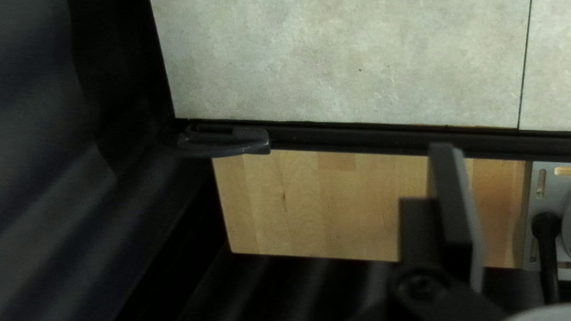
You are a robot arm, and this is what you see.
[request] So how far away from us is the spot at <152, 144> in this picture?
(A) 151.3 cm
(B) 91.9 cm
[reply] B
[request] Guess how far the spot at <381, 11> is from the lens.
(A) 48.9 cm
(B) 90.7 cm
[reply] A
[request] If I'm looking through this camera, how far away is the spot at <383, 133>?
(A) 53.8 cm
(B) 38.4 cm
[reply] A
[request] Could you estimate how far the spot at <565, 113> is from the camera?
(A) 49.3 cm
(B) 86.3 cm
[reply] A
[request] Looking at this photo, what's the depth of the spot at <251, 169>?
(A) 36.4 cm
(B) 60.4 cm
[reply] B
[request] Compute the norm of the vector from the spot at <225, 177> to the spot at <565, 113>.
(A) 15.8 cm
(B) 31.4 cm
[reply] B
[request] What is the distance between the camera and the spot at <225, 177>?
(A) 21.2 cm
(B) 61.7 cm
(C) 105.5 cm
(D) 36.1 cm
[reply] B
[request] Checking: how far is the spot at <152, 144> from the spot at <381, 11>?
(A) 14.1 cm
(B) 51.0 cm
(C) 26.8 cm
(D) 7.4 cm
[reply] B
